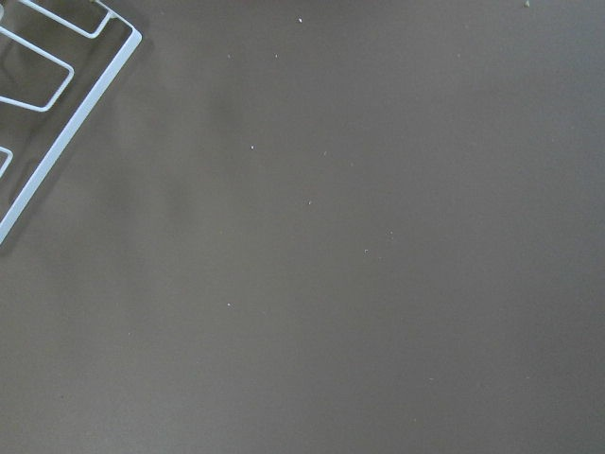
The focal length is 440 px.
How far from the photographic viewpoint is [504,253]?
0.354 meters

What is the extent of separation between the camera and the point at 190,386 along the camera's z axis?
0.371 metres

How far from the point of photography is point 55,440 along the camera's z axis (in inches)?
14.93

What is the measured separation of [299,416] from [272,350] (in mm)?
59

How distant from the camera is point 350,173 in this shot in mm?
359

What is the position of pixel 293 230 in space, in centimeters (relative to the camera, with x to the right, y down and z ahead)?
(-0.8, 0.1, 36.3)

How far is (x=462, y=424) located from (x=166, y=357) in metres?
0.251

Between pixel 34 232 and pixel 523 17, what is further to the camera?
pixel 34 232

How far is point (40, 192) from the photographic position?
375 mm

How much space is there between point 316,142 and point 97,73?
0.194 metres

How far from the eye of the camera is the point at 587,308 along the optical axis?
0.351 meters

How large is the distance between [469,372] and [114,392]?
0.298 meters

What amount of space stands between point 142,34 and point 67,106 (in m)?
0.088

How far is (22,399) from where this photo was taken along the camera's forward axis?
380 millimetres

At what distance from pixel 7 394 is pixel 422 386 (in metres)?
0.356

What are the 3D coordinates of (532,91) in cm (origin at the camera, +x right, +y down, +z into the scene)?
(18.3, -11.0, 34.9)

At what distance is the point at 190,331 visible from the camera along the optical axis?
370 millimetres

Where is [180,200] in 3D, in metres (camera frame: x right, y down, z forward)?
(-0.103, -0.025, 0.368)

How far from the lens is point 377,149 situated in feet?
1.173
